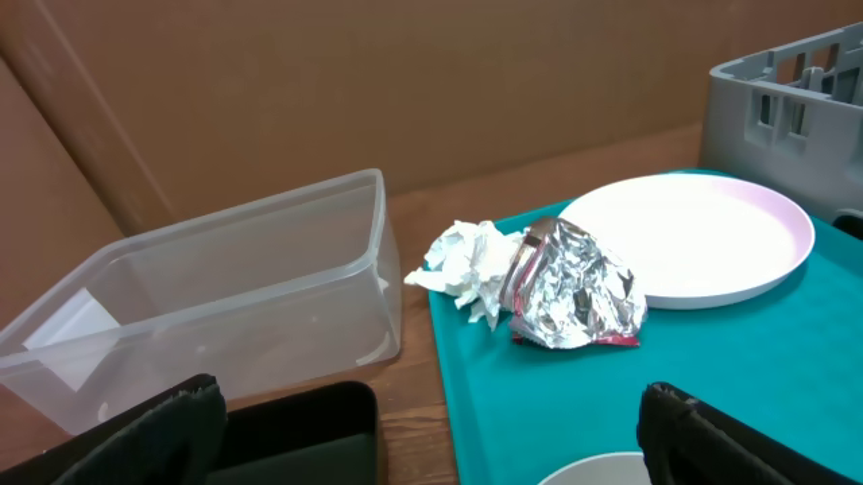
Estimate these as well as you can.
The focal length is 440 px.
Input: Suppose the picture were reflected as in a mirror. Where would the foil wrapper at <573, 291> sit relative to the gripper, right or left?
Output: left
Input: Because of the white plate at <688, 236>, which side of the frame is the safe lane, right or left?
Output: left
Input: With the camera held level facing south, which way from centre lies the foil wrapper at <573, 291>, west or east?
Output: west
